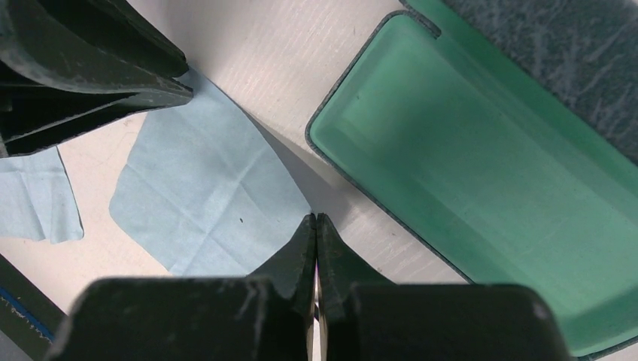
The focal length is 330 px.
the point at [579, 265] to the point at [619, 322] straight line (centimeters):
2.7
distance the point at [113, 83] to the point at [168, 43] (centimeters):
5.4
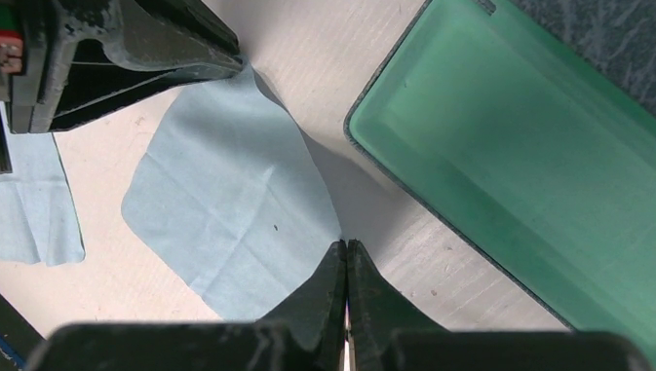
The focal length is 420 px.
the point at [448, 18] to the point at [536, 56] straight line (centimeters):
3.4
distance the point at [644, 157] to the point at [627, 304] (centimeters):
5.8
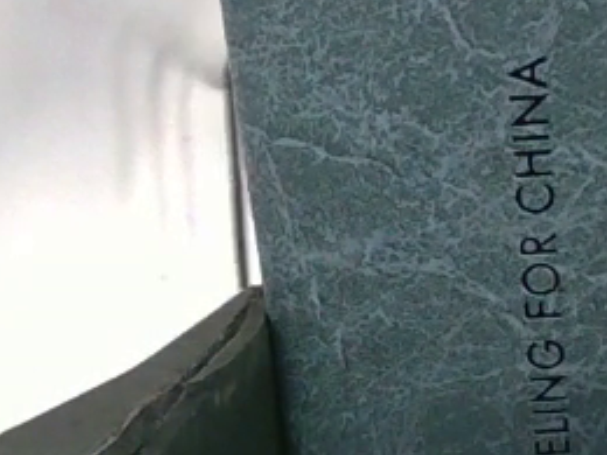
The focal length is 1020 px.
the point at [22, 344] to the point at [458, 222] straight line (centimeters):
27.7
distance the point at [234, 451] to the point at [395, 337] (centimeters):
2.2
